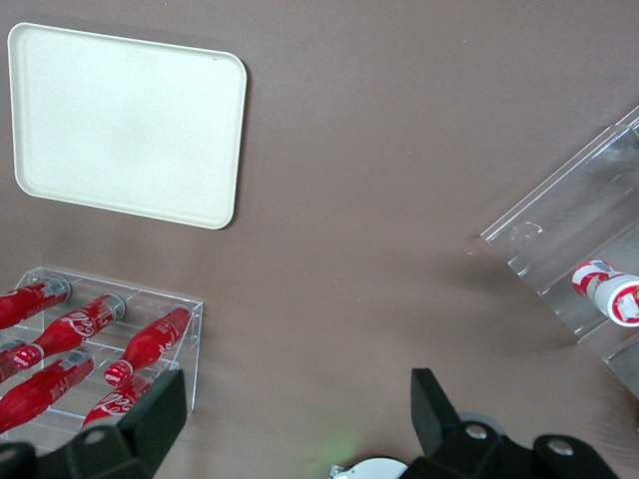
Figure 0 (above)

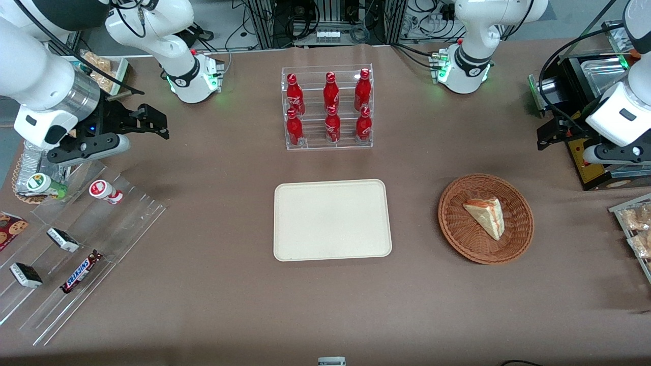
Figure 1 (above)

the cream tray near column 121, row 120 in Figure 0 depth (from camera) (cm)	59.8
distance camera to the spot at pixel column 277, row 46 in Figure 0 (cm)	55.3
